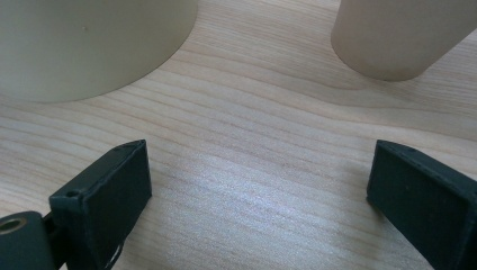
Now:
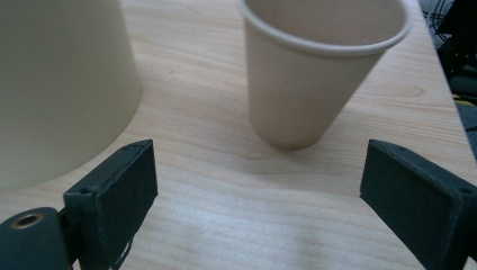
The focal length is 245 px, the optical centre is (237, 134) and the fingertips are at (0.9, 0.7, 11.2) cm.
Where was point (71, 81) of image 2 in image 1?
out of view
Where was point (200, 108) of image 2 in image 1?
[270, 28]
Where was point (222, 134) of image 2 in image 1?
[299, 58]
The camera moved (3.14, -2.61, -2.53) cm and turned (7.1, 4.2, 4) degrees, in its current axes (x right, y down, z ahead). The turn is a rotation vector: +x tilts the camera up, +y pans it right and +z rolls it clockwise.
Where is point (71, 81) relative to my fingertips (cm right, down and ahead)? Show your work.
Same point in image 1: out of view, so can't triangulate
Depth by eye ~ 11.8 cm
Right of the camera = (x - centre x) * depth / focal length = (71 - 237) * 11.8 / 245 = -8.0 cm
Down from the camera = (y - centre y) * depth / focal length = (81 - 134) * 11.8 / 245 = -2.6 cm
From the fingertips = (right, down, depth) - fingertips = (-8.0, -2.6, 11.8) - (0.9, 0.7, 11.2) = (-8.9, -3.3, 0.6) cm
Between the fingers? no
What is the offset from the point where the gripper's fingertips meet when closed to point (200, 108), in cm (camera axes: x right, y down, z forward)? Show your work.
Same point in image 1: (270, 28)
Lens distortion: small
Corrected for the turn = (270, 28) rotated by (-7.1, -4.2, -4) degrees = (245, 62)
Disparity in y = 62 - 108 = -46 px
Pixels from centre = 62 - 134 = -72 px
Depth = (focal length * move down - pixels from centre * move ahead) / disparity = (245 * (-2.61) - (-72) * (-2.53)) / (-46) = (-639.45 - 182.16) / (-46) = -821.61 / (-46) = 17.9 cm
Right of the camera = (x - centre x) * depth / focal length = (200 - 237) * 17.9 / 245 = -2.7 cm
Down from the camera = (y - centre y) * depth / focal length = (108 - 134) * 17.9 / 245 = -1.9 cm
From the fingertips = (right, down, depth) - fingertips = (-2.7, -1.9, 17.9) - (0.9, 0.7, 11.2) = (-3.6, -2.6, 6.7) cm
Between the fingers? no
